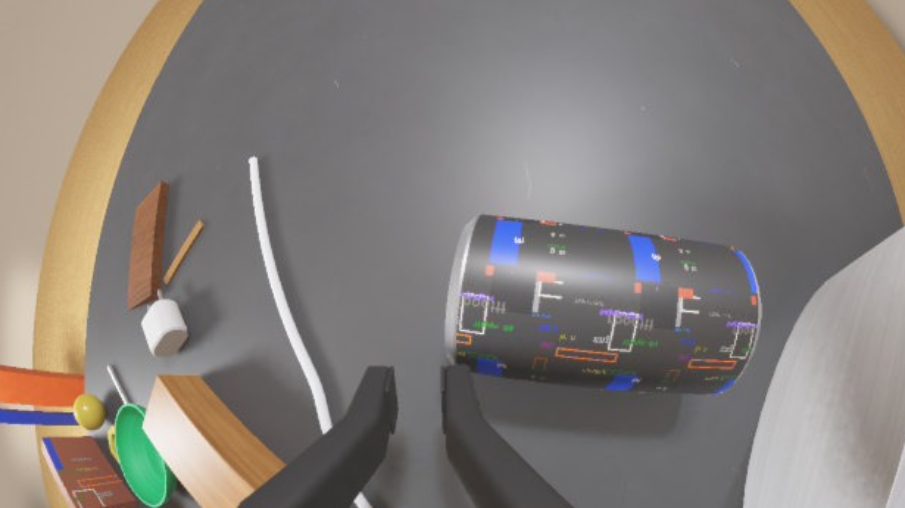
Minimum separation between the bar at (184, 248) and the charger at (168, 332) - 12 mm
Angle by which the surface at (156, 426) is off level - 0 degrees
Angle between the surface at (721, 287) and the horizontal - 13 degrees
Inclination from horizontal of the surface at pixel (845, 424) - 85 degrees
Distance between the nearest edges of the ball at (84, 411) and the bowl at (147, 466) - 63 mm
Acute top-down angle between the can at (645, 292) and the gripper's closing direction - 12 degrees
